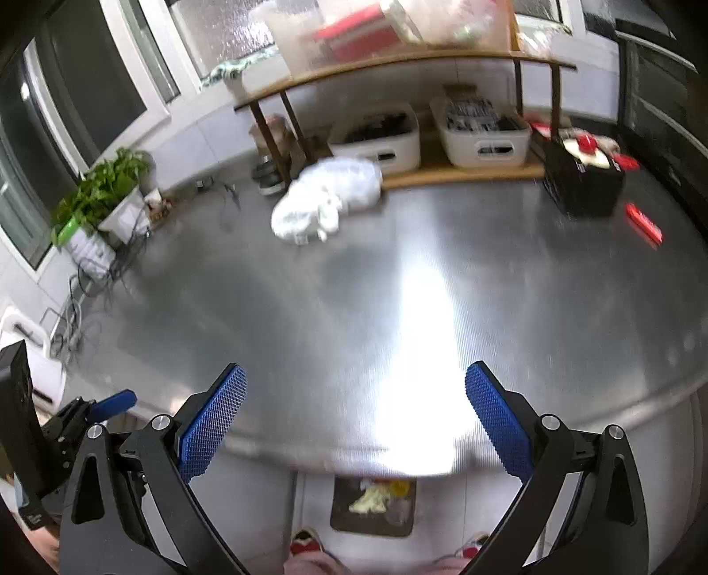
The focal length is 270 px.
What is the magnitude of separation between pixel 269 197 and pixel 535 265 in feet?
1.459

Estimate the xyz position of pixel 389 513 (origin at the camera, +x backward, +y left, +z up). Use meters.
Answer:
(-0.475, -0.085, -0.522)

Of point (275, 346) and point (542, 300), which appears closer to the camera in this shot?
point (542, 300)

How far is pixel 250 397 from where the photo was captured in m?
0.240

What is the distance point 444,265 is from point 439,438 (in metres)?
0.173

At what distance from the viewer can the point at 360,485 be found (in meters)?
0.551

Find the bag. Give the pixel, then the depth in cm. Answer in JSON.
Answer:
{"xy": [327, 199], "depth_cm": 33.5}

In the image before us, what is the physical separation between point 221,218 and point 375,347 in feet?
1.388

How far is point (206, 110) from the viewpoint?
0.473 metres

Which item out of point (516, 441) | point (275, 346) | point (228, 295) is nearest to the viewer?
point (516, 441)

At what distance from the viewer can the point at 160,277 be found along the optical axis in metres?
0.429

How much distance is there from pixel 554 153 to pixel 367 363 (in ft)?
1.183

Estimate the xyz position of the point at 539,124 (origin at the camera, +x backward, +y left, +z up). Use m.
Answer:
(-0.403, -0.404, 0.361)

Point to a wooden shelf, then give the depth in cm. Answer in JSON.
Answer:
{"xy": [442, 177], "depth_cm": 36.1}

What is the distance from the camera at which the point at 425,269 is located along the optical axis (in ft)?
0.910

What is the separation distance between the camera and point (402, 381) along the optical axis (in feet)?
0.705

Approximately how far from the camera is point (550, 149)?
0.264m

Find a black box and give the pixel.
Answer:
[582,177]

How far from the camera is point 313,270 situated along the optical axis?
0.320 metres
